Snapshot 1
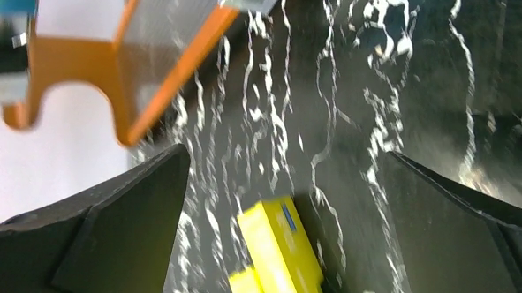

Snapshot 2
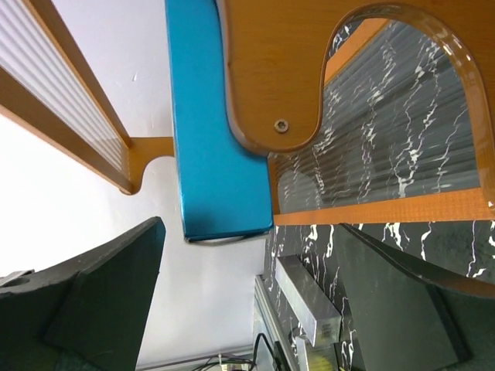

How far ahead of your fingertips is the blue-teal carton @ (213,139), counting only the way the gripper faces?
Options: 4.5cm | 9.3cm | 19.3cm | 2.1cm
2.1cm
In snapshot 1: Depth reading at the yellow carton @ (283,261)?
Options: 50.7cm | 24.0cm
24.0cm
